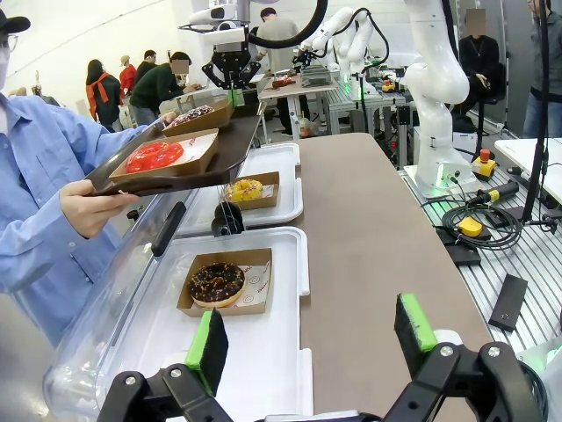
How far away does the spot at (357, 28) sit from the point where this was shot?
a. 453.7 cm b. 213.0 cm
b
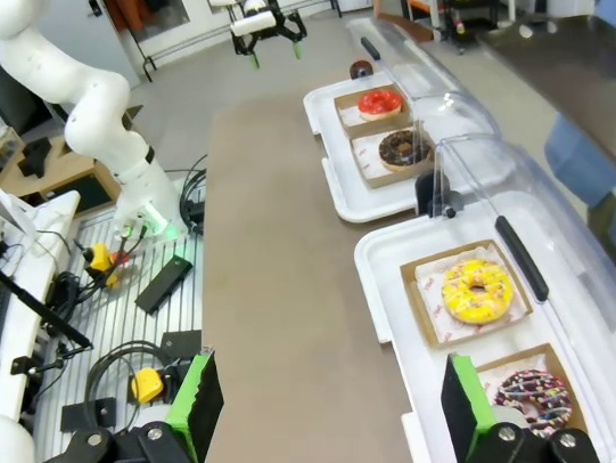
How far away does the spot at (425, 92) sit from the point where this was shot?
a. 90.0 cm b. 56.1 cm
b
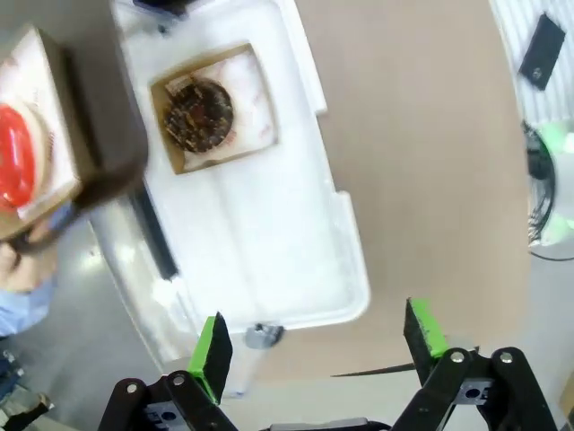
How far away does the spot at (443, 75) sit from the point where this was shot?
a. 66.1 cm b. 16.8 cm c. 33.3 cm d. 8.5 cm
c
